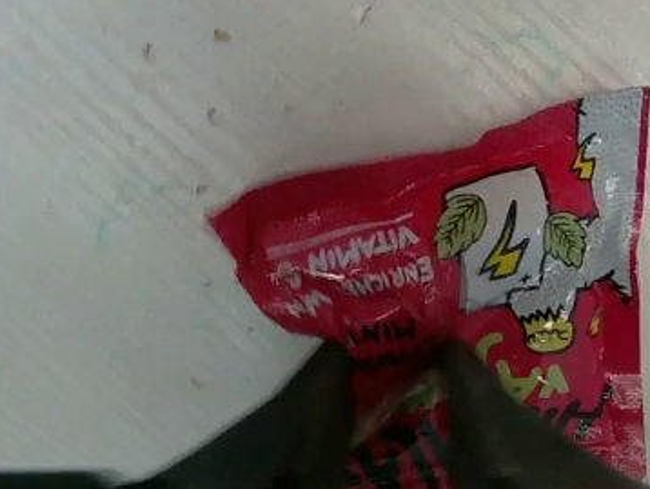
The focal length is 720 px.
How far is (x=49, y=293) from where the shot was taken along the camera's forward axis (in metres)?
0.16

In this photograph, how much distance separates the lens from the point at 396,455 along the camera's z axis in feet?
0.43

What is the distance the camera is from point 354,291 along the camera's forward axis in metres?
0.13

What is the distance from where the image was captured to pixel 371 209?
12.7 centimetres

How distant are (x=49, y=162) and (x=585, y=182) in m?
0.11

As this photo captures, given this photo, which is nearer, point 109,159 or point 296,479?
point 296,479

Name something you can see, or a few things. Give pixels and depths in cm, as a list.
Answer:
- small pink-red packet (534, 260): 12.9 cm

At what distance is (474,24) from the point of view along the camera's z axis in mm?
140

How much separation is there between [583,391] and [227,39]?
9.8cm

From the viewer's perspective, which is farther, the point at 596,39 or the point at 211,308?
the point at 211,308

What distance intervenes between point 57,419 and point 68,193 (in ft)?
0.17

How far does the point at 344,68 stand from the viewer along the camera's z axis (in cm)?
14.5

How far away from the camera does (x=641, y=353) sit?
0.15 meters

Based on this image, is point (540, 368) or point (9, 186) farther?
point (9, 186)

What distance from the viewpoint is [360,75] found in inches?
5.69

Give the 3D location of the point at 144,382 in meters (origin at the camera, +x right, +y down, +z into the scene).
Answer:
(-0.040, 0.031, 0.163)

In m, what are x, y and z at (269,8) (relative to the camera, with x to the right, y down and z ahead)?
(-0.011, -0.047, 0.145)

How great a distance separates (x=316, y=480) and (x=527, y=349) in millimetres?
61
